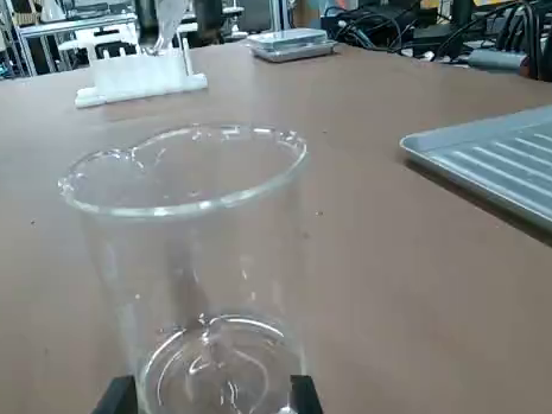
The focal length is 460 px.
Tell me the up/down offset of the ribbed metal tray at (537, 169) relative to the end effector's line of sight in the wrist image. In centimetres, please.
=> 7.8 up
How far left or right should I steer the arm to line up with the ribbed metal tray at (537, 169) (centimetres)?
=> 22.1 to the right
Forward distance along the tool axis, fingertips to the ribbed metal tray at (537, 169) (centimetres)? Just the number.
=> 18.4
